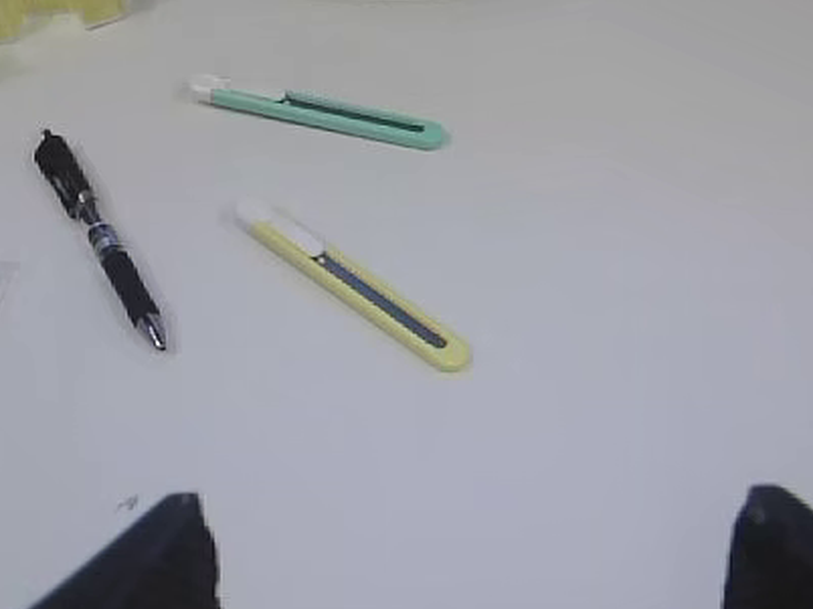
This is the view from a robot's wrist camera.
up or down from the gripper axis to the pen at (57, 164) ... down
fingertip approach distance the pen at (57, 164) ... 34.6 cm
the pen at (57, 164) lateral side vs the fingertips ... left
